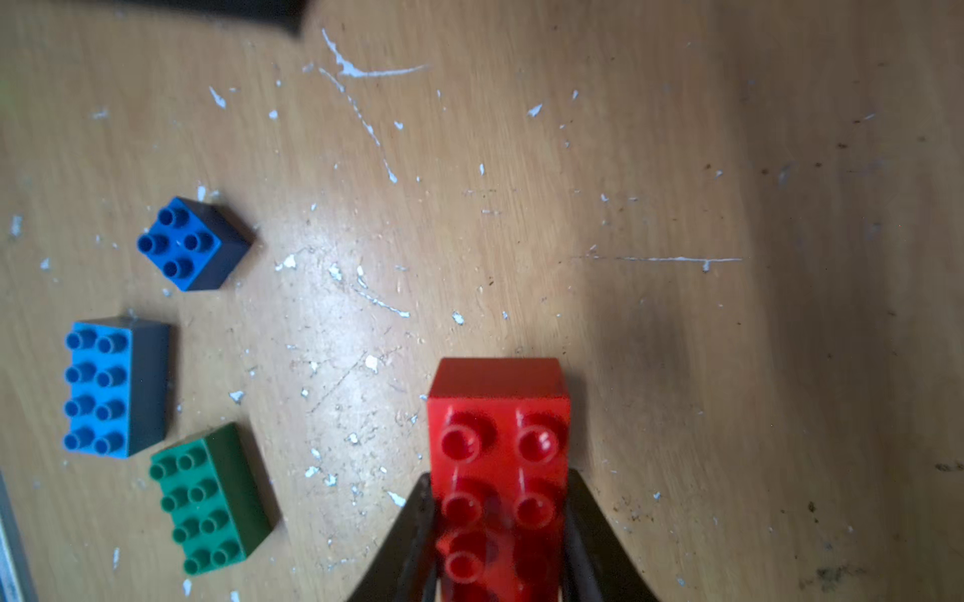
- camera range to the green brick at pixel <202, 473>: 17.4 centimetres.
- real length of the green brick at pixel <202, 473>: 6.4 centimetres.
